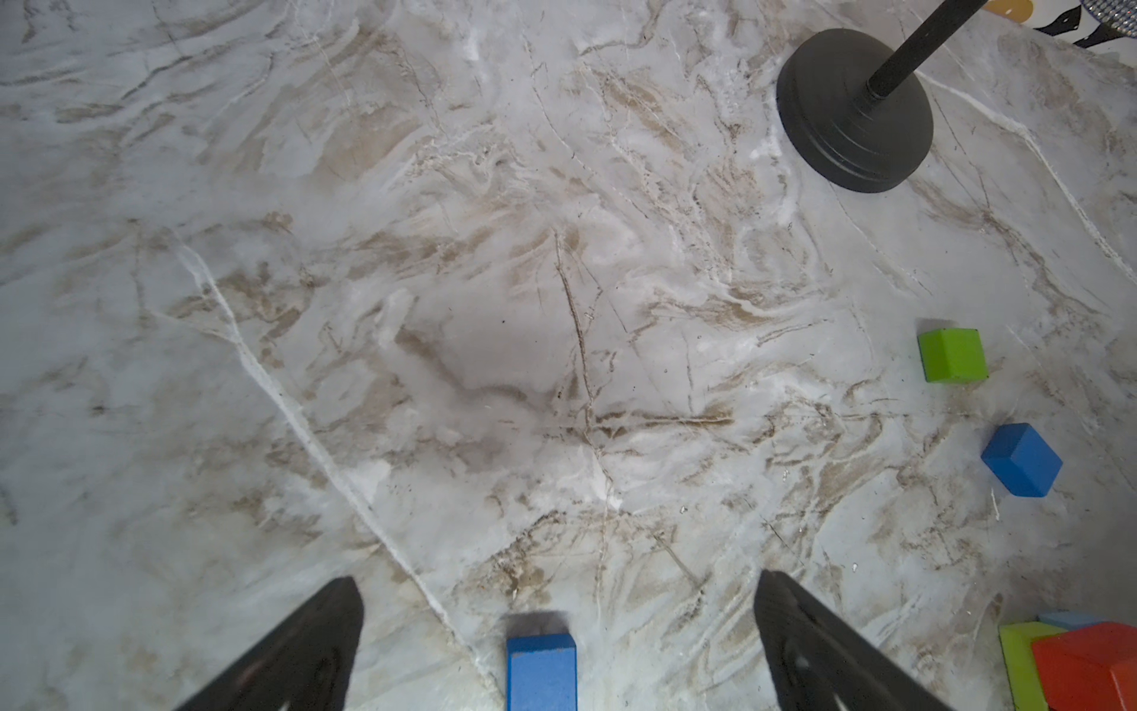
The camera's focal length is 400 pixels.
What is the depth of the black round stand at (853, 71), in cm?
28.9
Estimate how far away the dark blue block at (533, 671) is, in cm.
16.8
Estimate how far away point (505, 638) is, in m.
0.182
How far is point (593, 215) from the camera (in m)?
0.234
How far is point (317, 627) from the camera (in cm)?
7.9
